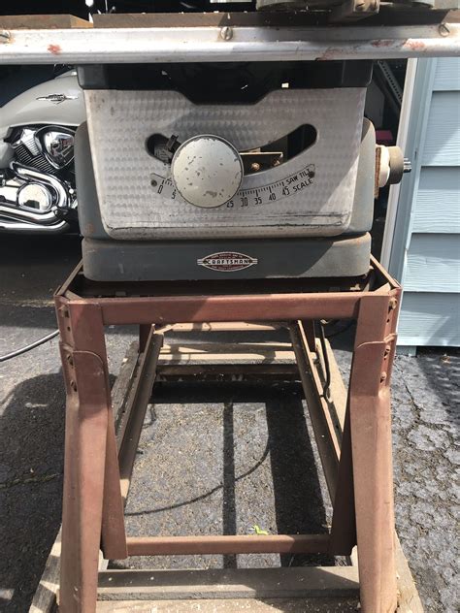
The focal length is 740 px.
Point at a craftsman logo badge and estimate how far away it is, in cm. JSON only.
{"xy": [227, 262], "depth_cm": 103.1}
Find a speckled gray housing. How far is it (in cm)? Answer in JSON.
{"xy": [244, 132], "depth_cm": 95.6}
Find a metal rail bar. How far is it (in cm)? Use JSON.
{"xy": [229, 544], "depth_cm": 120.6}
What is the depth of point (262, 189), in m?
0.975
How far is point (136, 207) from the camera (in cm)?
97.4
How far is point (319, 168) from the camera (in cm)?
97.2
